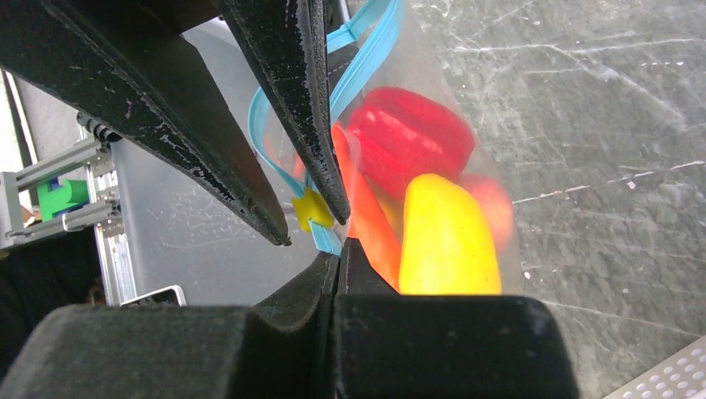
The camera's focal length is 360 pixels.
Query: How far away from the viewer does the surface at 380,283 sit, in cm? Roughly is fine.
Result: 9 cm
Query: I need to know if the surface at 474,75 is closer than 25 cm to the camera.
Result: no
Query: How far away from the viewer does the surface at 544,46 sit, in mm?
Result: 404 mm
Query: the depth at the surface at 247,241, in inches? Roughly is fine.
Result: 22 in
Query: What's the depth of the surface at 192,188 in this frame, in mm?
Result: 594 mm
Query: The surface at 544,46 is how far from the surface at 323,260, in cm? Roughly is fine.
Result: 41 cm
